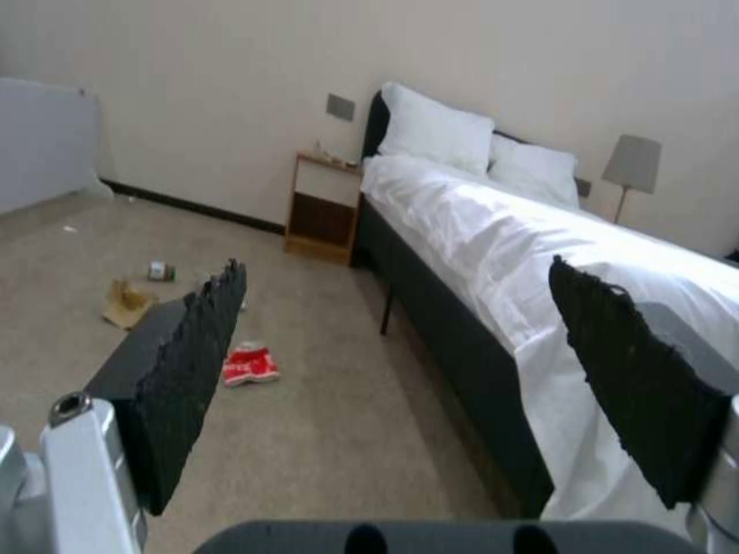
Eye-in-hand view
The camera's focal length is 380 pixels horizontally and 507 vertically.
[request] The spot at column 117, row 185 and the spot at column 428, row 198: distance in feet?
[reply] 6.6 ft
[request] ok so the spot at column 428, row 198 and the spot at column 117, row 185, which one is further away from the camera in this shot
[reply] the spot at column 117, row 185
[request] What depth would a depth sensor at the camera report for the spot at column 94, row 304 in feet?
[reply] 3.9 ft
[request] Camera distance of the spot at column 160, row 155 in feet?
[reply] 7.3 ft
